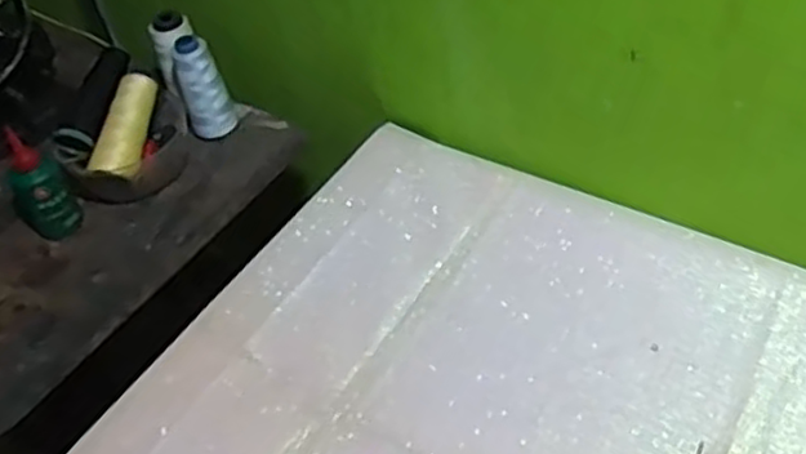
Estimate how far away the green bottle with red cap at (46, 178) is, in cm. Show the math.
Edge pixels: (5, 127), (65, 238)
Actual size ~ 11.7 cm
Size in pixels = sqrt((65 - 5)**2 + (238 - 127)**2) = 126 px
Focal length ~ 830 px
Distance from the camera = focal length * actual size / size in pixels = 830 * 11.7 / 126 = 77.1 cm
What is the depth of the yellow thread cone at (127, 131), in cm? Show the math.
Edge pixels: (149, 75), (109, 175)
Actual size ~ 10.5 cm
Size in pixels = sqrt((149 - 109)**2 + (175 - 75)**2) = 108 px
Distance from the camera = focal length * actual size / size in pixels = 830 * 10.5 / 108 = 80.7 cm
